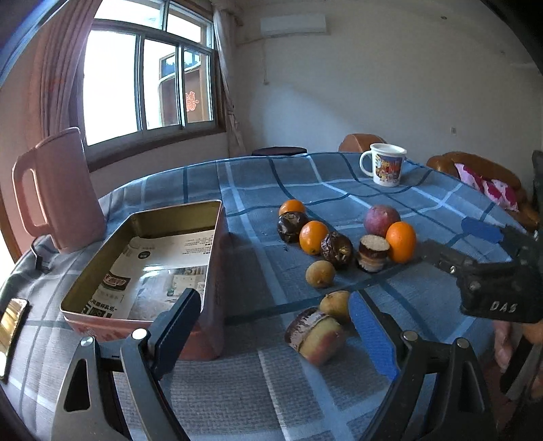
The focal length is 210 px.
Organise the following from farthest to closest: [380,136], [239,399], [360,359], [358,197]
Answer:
[380,136] → [358,197] → [360,359] → [239,399]

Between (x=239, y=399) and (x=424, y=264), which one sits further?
(x=424, y=264)

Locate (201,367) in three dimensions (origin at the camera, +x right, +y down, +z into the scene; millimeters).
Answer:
(-52, 96, 122)

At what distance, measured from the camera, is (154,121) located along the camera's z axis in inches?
51.62

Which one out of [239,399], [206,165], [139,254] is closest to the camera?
[239,399]

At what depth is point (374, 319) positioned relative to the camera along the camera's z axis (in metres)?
0.081

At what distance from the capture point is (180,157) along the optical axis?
1.577 meters

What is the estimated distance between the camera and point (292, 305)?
174 mm

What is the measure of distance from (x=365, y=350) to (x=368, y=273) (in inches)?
3.71

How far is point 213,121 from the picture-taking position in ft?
6.825

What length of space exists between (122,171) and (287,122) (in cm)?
200.5

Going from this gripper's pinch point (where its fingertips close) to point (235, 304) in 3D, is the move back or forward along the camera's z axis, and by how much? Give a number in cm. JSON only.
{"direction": "forward", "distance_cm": 4.7}

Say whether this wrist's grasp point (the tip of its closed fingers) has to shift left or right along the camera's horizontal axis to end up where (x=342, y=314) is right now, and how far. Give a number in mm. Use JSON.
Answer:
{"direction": "right", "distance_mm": 52}

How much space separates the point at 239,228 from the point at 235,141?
7.784 ft

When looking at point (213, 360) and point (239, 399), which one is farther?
point (213, 360)

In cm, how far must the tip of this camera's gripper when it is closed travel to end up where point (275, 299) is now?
5.6

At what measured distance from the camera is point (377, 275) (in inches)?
7.76

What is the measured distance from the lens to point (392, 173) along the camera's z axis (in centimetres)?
43.8

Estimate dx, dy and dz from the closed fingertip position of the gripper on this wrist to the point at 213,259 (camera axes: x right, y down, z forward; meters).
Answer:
(-0.049, -0.014, 0.036)

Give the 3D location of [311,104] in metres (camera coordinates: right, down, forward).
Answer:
(0.456, -1.575, 2.154)

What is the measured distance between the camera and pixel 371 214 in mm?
239

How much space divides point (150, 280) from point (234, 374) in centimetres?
14.7

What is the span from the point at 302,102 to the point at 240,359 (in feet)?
8.770

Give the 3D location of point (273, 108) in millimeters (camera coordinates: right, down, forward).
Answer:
(3, -1581, 2280)

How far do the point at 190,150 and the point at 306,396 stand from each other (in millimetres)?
1972

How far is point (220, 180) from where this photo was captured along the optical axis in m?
0.442

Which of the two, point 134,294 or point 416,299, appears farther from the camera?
point 134,294
